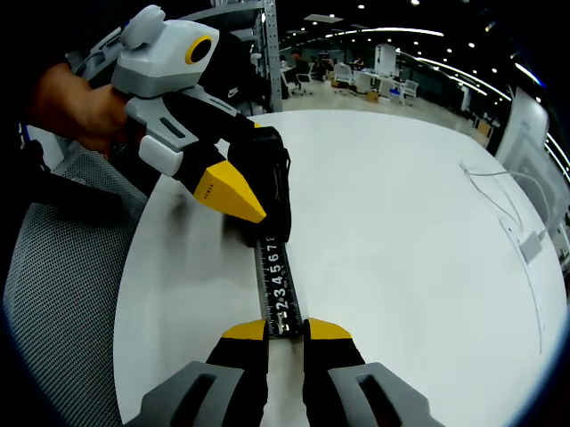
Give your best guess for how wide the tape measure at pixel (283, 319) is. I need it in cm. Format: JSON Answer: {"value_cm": 2.4}
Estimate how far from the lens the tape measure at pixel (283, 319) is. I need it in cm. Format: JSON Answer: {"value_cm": 10.9}
